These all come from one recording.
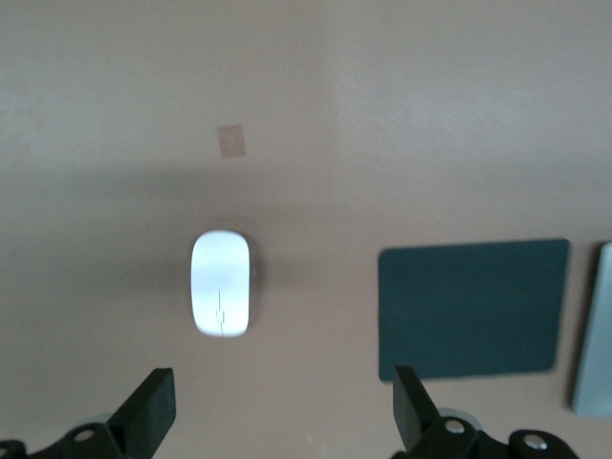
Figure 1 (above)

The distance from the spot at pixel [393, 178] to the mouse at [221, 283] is 20.6 centimeters.
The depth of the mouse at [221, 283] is 38.1 centimeters.
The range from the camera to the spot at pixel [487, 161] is 37.6 centimeters.
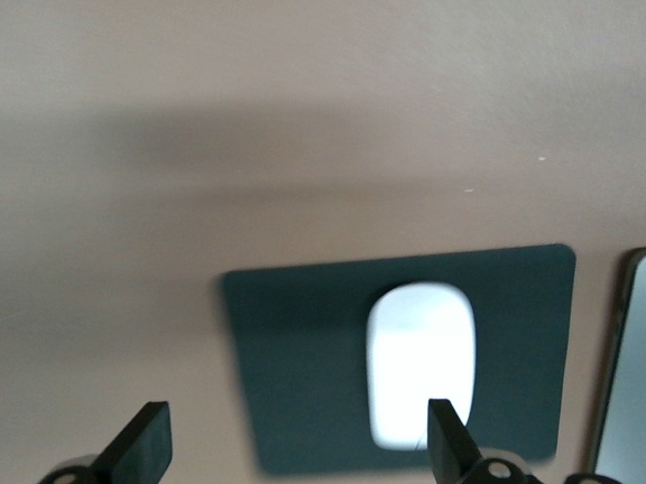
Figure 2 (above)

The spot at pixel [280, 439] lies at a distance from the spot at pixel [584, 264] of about 22.7 centimeters.
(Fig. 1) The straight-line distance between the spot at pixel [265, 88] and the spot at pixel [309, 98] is 4.3 centimeters.
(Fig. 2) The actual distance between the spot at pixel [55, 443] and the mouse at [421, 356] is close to 26.1 centimeters.
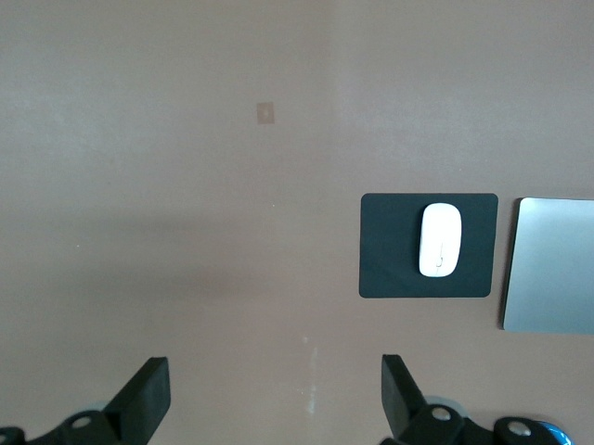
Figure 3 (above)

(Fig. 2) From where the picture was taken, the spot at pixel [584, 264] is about 25.3 centimeters away.
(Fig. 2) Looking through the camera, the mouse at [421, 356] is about 26.8 centimeters away.
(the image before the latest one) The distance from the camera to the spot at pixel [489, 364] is 27.8 centimeters.
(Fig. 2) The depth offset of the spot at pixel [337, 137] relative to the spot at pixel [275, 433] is -6.7 centimeters.
